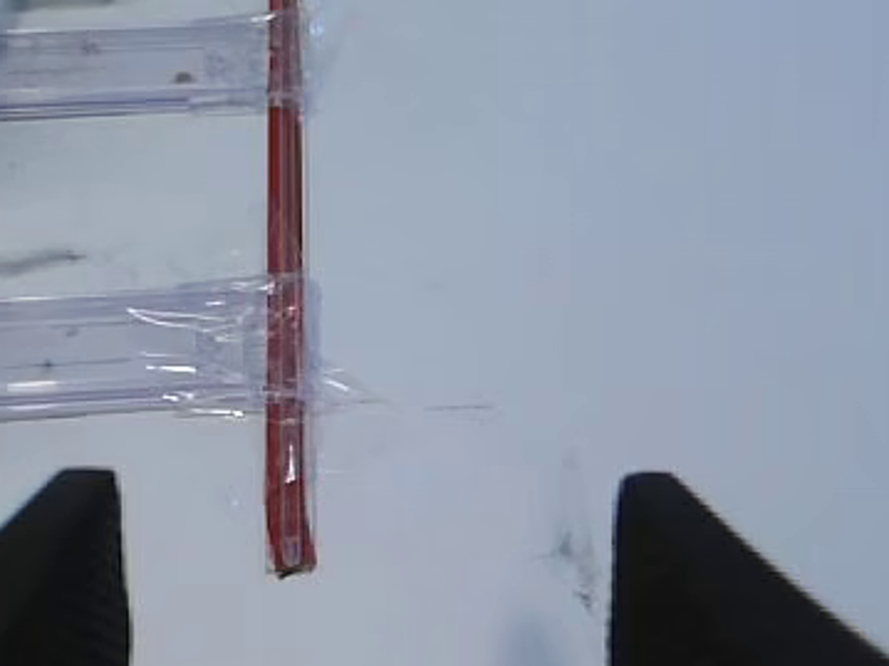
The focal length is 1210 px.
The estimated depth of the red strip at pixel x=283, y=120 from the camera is 38.5 centimeters.
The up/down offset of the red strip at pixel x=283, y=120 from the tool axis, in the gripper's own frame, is 3.5 centimeters down.
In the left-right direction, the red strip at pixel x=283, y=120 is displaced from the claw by 2.6 centimeters left.
